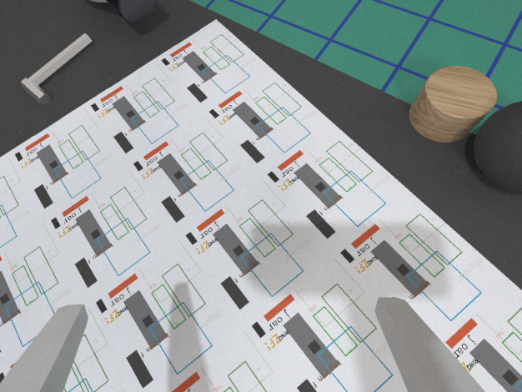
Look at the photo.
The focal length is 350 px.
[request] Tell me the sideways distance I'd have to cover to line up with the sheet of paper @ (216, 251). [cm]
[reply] 0.5 centimetres left or so.
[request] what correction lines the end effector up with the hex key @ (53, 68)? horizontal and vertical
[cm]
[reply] Slide 11.1 centimetres left and 2.6 centimetres up.
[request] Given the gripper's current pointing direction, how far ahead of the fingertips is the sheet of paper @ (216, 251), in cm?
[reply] Estimated 6.9 centimetres.
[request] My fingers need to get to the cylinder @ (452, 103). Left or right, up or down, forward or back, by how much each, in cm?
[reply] Go 10.5 centimetres right, 2.5 centimetres up and 9.7 centimetres forward.
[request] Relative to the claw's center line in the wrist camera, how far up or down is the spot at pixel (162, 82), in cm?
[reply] Offset is 2.1 centimetres up.
